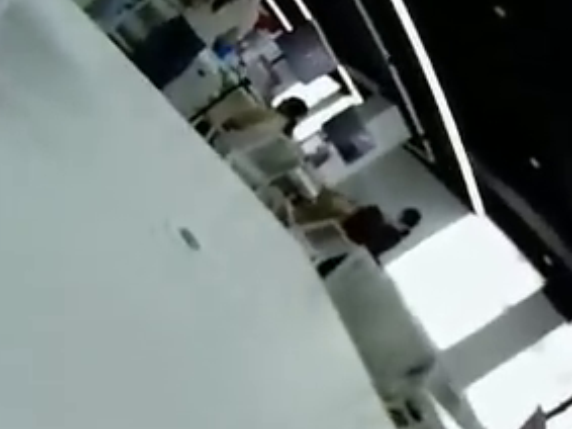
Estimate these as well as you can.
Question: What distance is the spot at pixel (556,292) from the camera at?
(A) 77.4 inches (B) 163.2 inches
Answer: B

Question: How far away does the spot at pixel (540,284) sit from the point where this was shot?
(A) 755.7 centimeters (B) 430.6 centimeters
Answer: B

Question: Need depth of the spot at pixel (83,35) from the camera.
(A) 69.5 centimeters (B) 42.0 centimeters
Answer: A

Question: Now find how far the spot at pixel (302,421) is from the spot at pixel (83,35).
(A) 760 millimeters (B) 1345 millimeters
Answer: A

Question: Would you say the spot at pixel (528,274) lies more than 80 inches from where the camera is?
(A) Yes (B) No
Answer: A

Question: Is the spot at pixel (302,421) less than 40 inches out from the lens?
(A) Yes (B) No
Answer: A

